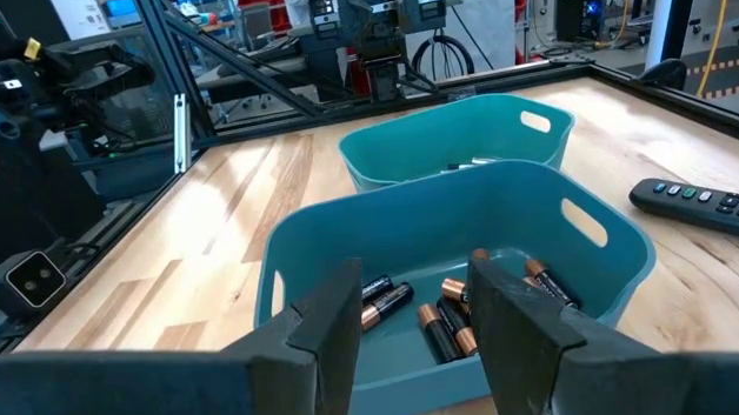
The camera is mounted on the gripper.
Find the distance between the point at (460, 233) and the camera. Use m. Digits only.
0.303
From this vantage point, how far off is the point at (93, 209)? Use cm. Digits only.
218.9
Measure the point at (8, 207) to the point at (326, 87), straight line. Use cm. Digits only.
188.4
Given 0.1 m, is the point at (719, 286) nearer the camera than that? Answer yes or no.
No.
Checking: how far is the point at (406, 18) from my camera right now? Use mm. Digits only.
504
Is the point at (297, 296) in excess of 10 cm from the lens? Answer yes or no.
Yes.
